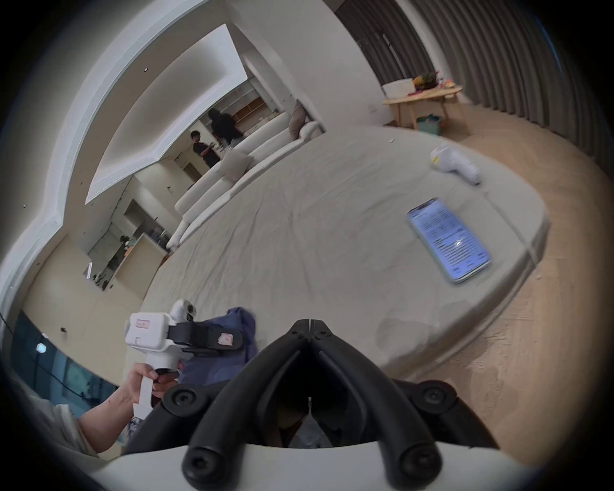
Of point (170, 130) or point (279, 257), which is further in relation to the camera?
point (170, 130)

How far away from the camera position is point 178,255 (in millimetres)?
1098

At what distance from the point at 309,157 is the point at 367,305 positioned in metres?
0.74

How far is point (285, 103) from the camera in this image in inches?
113.52

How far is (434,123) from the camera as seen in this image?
43.05 inches

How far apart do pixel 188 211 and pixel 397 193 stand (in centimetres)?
310.3

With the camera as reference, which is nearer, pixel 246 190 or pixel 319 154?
pixel 319 154

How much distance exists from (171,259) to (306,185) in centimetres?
126.5

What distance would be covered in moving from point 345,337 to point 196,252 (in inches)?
33.67

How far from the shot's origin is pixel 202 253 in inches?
29.33

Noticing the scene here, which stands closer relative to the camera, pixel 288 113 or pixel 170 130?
pixel 288 113

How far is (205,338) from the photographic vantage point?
230mm

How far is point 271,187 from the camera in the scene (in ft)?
2.51

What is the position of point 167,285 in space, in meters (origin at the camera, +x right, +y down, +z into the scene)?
(-0.775, 0.222, 0.809)

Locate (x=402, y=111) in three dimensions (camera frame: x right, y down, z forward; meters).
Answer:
(1.050, -1.474, 1.455)

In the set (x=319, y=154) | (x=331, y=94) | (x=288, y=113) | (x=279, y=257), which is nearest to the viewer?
(x=279, y=257)

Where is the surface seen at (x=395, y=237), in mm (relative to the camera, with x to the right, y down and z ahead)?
(146, -13, 276)

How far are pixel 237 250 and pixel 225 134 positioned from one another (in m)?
3.33

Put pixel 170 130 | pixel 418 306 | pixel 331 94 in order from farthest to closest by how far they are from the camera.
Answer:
pixel 170 130 > pixel 331 94 > pixel 418 306

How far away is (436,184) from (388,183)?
0.362ft

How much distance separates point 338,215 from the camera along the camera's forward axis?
38.9 centimetres

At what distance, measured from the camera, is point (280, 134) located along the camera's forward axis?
7.072ft

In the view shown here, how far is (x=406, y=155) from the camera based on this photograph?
1.296 ft
